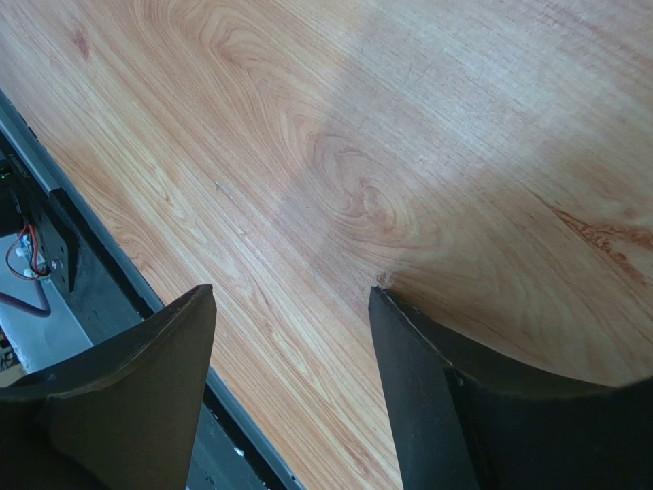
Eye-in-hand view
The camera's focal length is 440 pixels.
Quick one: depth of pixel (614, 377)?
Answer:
Estimated at 11.3 cm.
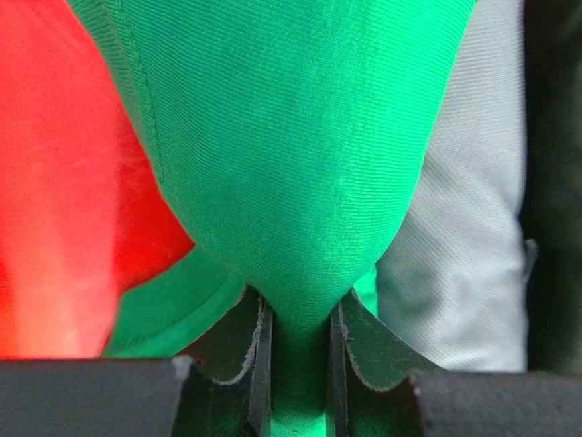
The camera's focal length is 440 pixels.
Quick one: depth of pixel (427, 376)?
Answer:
Estimated at 3.3 cm.
